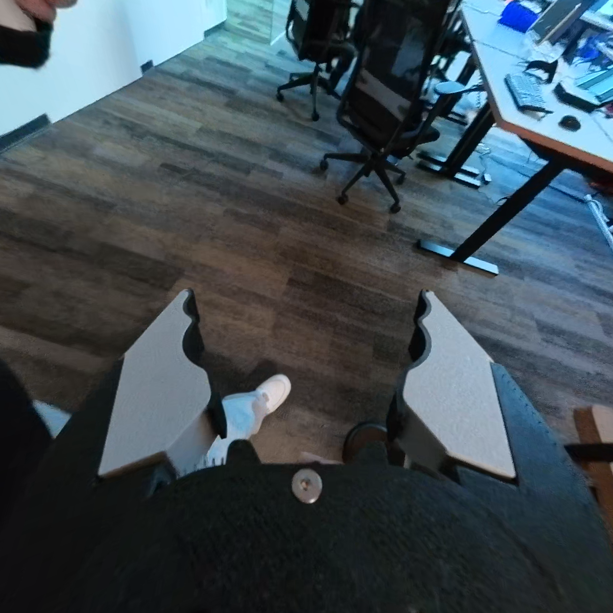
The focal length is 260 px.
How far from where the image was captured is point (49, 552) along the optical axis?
4.4cm

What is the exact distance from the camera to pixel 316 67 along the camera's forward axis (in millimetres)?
2224

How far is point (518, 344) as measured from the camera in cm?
146.6

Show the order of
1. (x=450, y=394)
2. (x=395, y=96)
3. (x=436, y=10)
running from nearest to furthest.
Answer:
1. (x=450, y=394)
2. (x=436, y=10)
3. (x=395, y=96)

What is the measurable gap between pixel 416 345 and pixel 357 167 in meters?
2.27

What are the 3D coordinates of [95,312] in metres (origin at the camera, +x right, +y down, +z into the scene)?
(-0.888, 0.023, 1.081)

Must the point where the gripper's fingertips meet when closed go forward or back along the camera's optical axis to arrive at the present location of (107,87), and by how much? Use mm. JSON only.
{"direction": "forward", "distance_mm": 1694}

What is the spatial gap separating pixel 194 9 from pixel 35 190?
2.49 metres

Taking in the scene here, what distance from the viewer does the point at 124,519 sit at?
48mm

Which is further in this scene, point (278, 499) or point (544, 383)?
point (544, 383)

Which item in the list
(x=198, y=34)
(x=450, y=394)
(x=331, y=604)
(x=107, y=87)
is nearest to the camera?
(x=331, y=604)

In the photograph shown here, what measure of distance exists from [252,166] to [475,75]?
4.15 meters

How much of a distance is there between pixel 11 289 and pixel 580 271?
341.3 cm

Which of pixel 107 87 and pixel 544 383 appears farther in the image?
pixel 107 87

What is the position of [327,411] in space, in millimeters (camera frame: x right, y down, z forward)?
(85, 436, 1067)

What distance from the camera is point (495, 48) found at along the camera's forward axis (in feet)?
5.52

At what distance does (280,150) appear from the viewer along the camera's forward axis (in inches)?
76.99

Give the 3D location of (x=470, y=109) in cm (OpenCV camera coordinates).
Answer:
(203.7, -245.0, 320.2)

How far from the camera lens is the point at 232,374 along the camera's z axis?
1.07 metres

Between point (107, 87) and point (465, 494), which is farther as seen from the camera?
point (107, 87)

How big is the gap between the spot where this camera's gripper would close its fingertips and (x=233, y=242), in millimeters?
1375

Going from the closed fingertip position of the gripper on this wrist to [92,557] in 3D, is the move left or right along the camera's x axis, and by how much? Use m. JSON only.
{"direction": "left", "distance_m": 0.034}

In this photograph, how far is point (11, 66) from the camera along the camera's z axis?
133.0 centimetres

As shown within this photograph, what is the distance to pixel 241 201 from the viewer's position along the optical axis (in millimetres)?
1595

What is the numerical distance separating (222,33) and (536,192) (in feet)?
11.83

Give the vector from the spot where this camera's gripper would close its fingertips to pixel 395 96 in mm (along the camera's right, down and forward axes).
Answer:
(459, -1076, 1181)

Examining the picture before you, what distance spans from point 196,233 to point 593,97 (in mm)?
2256
